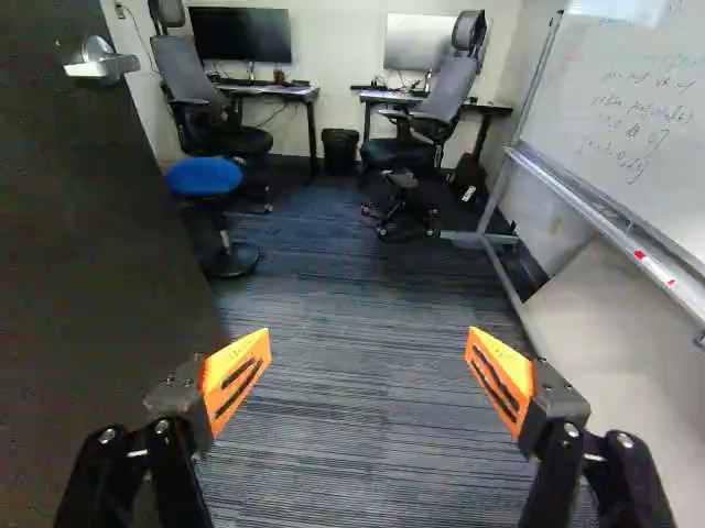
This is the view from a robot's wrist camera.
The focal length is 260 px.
Input: Distance of the dark carpet seen at (353,364) relative to the spot at (327,361), in feet?
Output: 0.4 feet
Input: Need to know how much deeper the spot at (476,191) is than the spot at (360,347). Answer in feet.
Output: 4.0 feet
Input: how far is the spot at (360,347) from the spot at (241,210) in real life
Answer in feet.
Output: 5.1 feet
